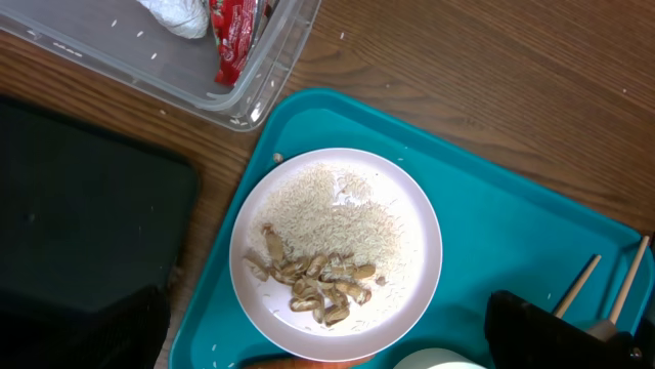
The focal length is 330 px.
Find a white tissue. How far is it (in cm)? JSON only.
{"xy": [180, 14], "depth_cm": 25.1}
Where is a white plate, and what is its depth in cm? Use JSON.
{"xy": [290, 328], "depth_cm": 29.7}
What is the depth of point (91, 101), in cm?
28.4
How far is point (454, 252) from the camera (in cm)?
32.1
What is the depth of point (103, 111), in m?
0.285
